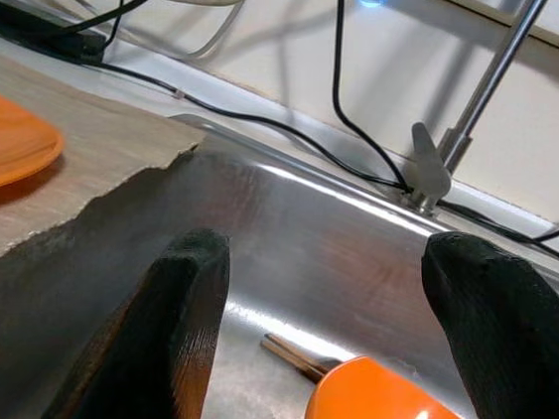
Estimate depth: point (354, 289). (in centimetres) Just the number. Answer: 41.0
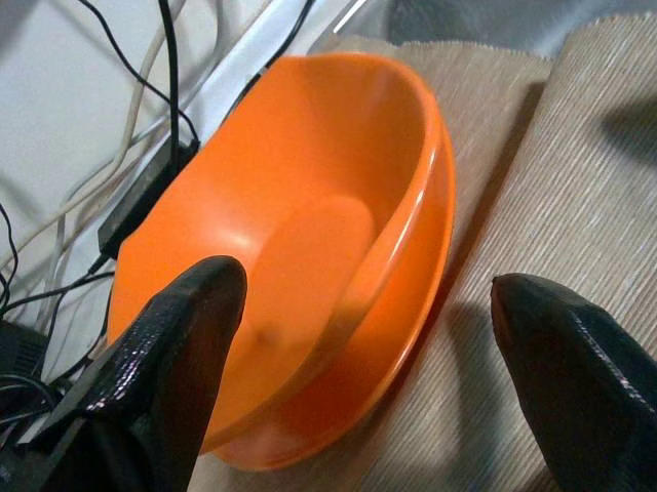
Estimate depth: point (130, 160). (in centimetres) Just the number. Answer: 42.4
